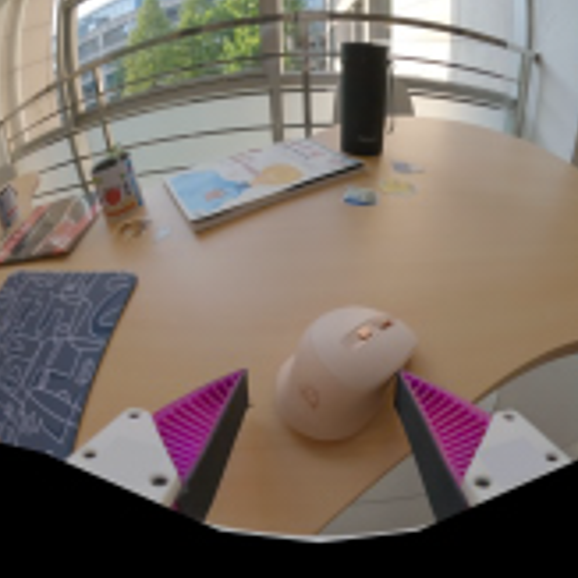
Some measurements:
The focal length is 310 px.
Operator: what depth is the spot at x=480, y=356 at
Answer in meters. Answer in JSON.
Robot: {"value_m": 0.212}
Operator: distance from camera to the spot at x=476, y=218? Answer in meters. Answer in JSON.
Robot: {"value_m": 0.353}
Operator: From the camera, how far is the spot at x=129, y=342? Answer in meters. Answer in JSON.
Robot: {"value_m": 0.255}
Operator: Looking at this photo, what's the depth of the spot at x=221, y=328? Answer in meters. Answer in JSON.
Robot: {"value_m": 0.262}
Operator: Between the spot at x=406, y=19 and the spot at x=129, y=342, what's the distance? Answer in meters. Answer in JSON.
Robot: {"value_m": 1.785}
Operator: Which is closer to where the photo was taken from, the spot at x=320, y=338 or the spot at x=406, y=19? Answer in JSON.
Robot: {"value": "spot at x=320, y=338"}
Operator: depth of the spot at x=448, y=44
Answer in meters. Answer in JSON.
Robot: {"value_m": 1.141}
